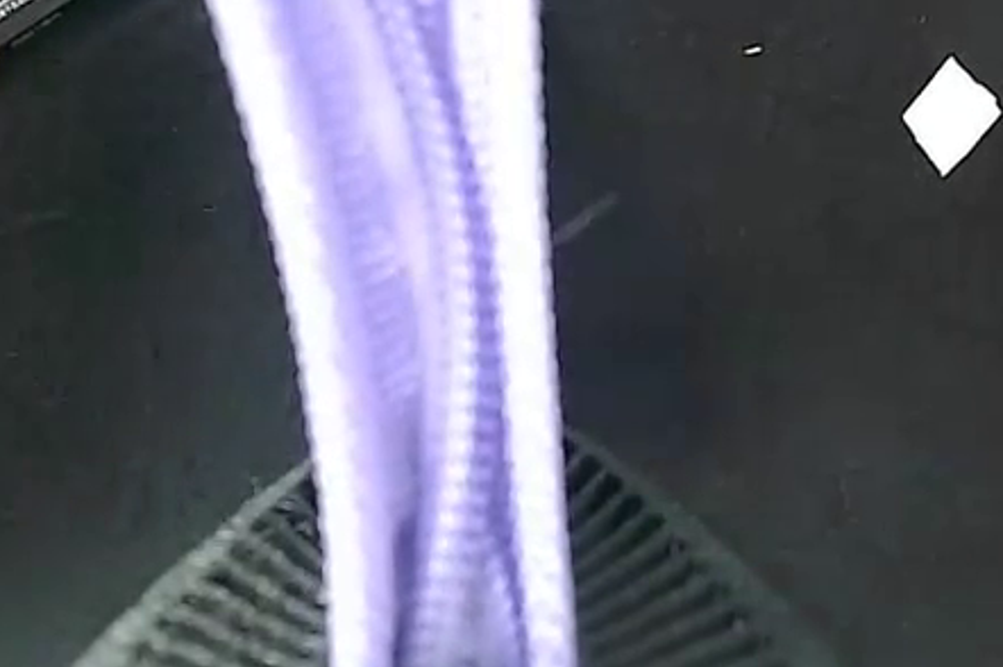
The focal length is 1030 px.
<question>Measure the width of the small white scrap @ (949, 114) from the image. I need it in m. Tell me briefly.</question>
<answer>Width-wise, the small white scrap @ (949, 114) comes in at 0.022 m.</answer>
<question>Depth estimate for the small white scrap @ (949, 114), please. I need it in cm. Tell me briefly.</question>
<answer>In camera coordinates, the small white scrap @ (949, 114) has a depth of 27.3 cm.</answer>
